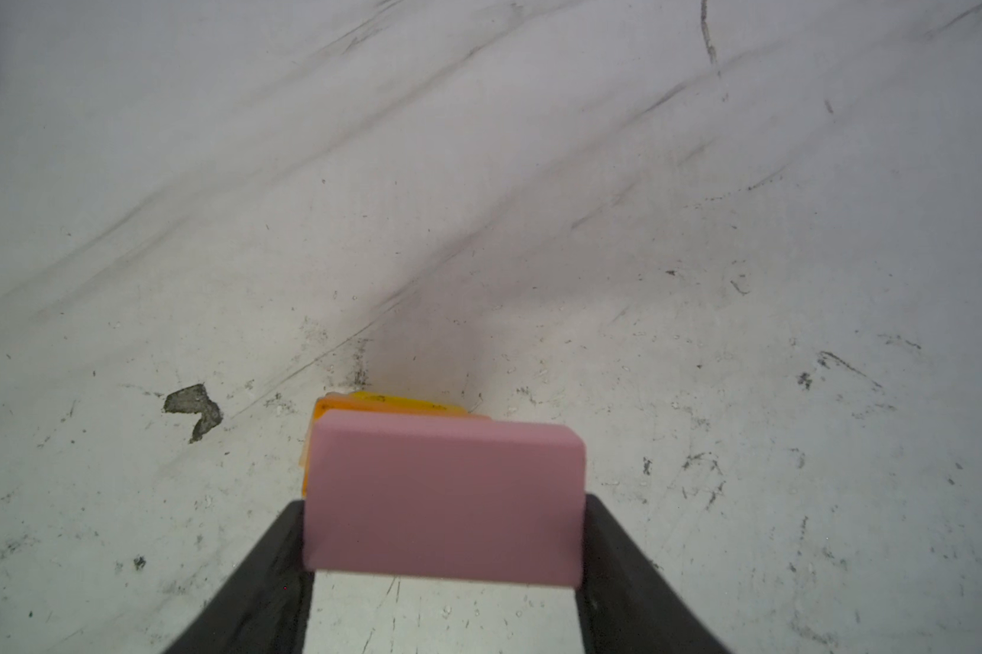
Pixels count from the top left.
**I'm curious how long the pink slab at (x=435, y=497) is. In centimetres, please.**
In the real world, the longest dimension of the pink slab at (x=435, y=497) is about 5.8 cm.

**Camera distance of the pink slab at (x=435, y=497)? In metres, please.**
The camera is separated from the pink slab at (x=435, y=497) by 0.083 m.

